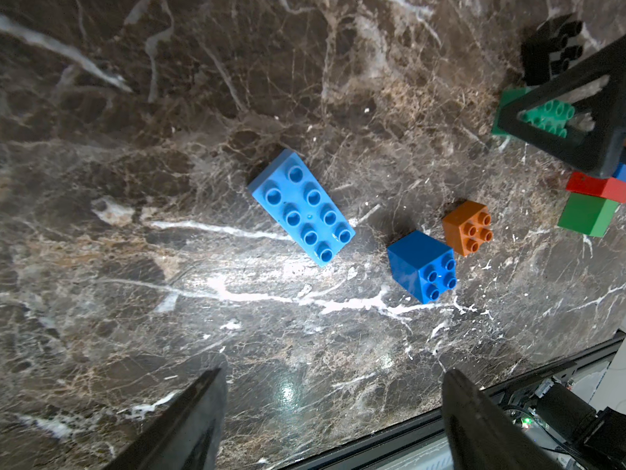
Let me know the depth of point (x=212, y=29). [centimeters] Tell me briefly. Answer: The depth of point (x=212, y=29) is 12.8 centimeters.
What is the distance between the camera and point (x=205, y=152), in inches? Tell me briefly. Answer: The distance between the lens and point (x=205, y=152) is 5.7 inches.
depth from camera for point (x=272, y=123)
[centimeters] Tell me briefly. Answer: The estimated depth of point (x=272, y=123) from the camera is 15.0 centimeters.
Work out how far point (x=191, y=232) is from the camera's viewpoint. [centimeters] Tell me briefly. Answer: The distance from the camera to point (x=191, y=232) is 15.5 centimeters.
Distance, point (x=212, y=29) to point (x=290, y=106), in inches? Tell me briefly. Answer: Measured in 3D, the distance from point (x=212, y=29) to point (x=290, y=106) is 1.8 inches.
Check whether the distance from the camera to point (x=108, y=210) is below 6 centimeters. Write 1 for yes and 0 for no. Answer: 0
